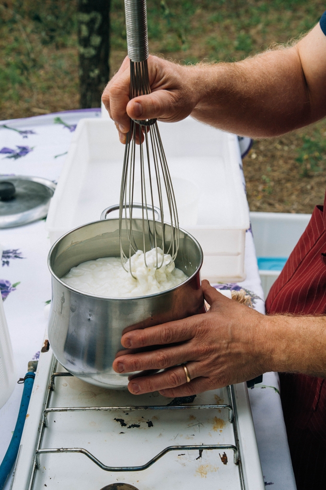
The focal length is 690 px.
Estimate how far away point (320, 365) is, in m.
0.924
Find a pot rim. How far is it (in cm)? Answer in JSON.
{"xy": [118, 297], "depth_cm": 82.1}
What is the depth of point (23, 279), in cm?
123.7
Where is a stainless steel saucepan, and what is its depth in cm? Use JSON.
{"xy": [110, 316], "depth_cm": 83.9}
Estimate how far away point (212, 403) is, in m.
0.937
